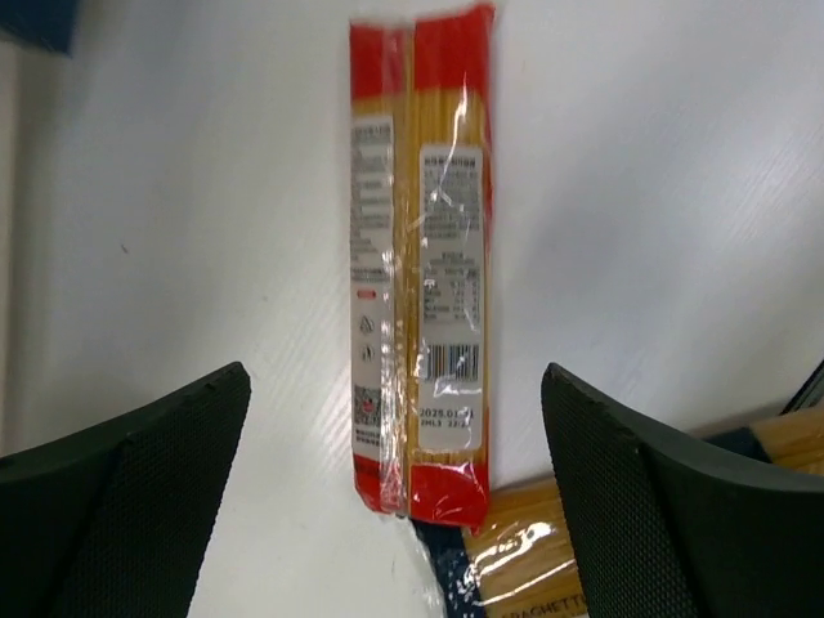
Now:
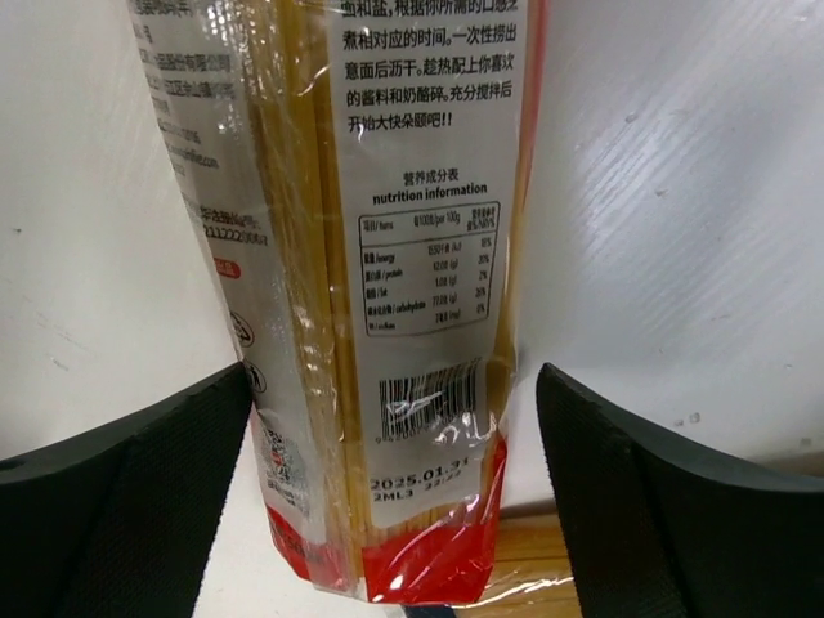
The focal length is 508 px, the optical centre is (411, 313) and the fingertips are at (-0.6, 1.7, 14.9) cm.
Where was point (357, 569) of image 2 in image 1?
[407, 483]
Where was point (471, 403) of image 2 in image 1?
[474, 369]
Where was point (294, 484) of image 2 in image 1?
[377, 423]
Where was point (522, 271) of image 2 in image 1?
[490, 303]
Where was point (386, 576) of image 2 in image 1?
[424, 491]
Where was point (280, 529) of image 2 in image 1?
[360, 471]
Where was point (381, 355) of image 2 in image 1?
[430, 331]
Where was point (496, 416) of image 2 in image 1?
[486, 383]
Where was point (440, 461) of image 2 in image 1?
[456, 405]
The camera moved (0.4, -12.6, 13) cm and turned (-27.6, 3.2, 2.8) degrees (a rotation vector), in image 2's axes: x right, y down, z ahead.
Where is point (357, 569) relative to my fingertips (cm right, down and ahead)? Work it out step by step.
Same point in image 1: (407, 483)
Lens distortion: small
Without the rotation = (407, 483) rotated by (27.6, -3.2, -2.8) degrees = (381, 232)
Shift in y = 232 - 569 = -337 px
Pixels from centre = 232 - 313 = -81 px
Depth = (focal length * move down - pixels from centre * move ahead) / shift = (508 * (-12.6) - (-81) * 13) / (-337) = (-6400.8 - (-1053)) / (-337) = -5347.8 / (-337) = 15.9 cm
Right of the camera = (x - centre x) * depth / focal length = (357 - 411) * 15.9 / 508 = -1.7 cm
Down from the camera = (y - centre y) * depth / focal length = (569 - 313) * 15.9 / 508 = 8.0 cm
Offset = (right, down, depth) - fingertips = (-1.7, 8.0, 15.9) - (-0.6, 1.7, 14.9) = (-1.1, 6.3, 1.0) cm
Would the fingertips close on that exact spot? no
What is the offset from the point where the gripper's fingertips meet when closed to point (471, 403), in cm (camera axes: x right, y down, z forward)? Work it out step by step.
Same point in image 1: (474, 369)
Lens distortion: small
Without the rotation = (474, 369) rotated by (27.6, -3.2, -2.8) degrees = (445, 113)
Shift in y = 113 - 403 = -290 px
Pixels from centre = 113 - 313 = -200 px
Depth = (focal length * move down - pixels from centre * move ahead) / shift = (508 * (-12.6) - (-200) * 13) / (-290) = (-6400.8 - (-2600)) / (-290) = -3800.8 / (-290) = 13.1 cm
Right of the camera = (x - centre x) * depth / focal length = (471 - 411) * 13.1 / 508 = 1.5 cm
Down from the camera = (y - centre y) * depth / focal length = (403 - 313) * 13.1 / 508 = 2.3 cm
Offset = (right, down, depth) - fingertips = (1.5, 2.3, 13.1) - (-0.6, 1.7, 14.9) = (2.1, 0.6, -1.8) cm
Would the fingertips close on that exact spot? maybe
